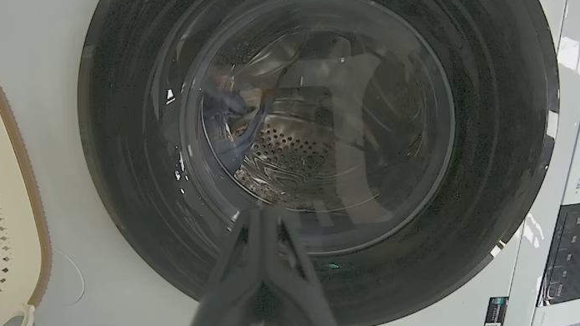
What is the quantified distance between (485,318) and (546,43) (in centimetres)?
33.1

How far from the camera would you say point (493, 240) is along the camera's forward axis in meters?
0.42

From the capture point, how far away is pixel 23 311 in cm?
41.9

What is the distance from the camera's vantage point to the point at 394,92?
1.403 ft

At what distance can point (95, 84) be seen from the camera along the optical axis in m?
0.38

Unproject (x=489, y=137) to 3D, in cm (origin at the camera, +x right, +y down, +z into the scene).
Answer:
(19.5, -2.4, 40.5)

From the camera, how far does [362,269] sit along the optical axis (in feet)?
1.52

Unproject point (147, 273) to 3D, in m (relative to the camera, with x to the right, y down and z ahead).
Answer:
(-0.183, 0.142, 0.521)

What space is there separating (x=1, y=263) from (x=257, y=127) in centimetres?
33.2

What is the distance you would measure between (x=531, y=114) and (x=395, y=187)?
0.15 m

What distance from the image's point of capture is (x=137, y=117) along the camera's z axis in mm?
398

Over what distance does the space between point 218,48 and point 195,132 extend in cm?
9.6

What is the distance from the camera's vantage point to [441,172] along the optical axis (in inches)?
17.30

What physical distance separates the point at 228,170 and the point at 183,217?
0.07 m

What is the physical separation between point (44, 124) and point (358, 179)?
358 mm

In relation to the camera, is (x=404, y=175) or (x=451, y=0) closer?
(x=451, y=0)

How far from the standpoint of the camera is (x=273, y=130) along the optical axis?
18.10 inches

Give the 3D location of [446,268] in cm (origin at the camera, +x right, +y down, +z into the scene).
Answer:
(16.5, 11.2, 44.1)

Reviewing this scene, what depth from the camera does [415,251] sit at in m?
0.45
